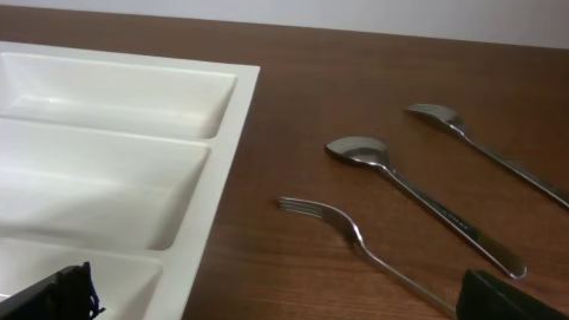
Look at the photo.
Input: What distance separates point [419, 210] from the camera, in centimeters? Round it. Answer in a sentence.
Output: Point [419, 210] is at a depth of 32 cm.
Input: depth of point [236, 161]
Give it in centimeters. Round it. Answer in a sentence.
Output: Seen from the camera, point [236, 161] lies at a depth of 35 cm.
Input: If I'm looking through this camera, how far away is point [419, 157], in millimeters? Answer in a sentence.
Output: From the viewpoint of this photo, point [419, 157] is 369 mm away.
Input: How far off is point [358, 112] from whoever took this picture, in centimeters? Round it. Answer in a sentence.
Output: From the viewpoint of this photo, point [358, 112] is 42 cm away.
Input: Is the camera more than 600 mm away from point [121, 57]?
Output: no
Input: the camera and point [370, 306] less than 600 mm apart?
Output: yes
